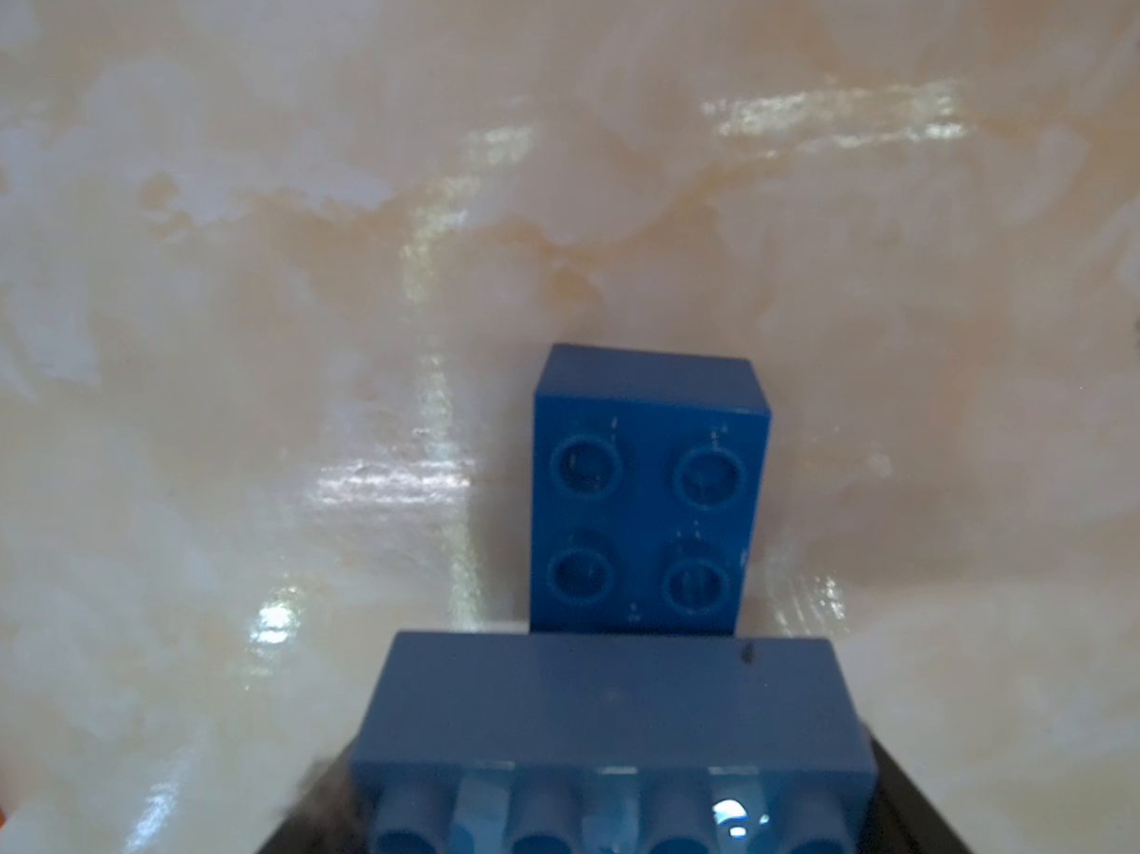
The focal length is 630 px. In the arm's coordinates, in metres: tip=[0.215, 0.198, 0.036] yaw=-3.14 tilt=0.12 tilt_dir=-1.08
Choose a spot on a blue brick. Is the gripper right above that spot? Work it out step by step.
Blue brick: pixel (651, 426)
Going straight down, the gripper lands at: (605, 762)
Gap right in the picture ≈ 0.005 m
Gap up in the picture ≈ 0.050 m
Picture right, in the arm's axes = (cos(yaw), sin(yaw)) = (cos(-3.14), sin(-3.14)) = (-1.000, -0.002)
Picture up, in the arm's axes = (-sin(yaw), cos(yaw)) = (0.002, -1.000)
Move = gap right × picture right + gap up × picture up = 0.005 × (-1.000, -0.002) + 0.050 × (0.002, -1.000) = (-0.005, -0.050) m
New position = tip + move = (0.215, 0.198) + (-0.005, -0.050) = (0.210, 0.148) m
Length of the move = √((-0.005)² + (-0.050)²) = 0.050 m
Lined up (within 0.02 m)? 0.050 ≥ 0.02, so no
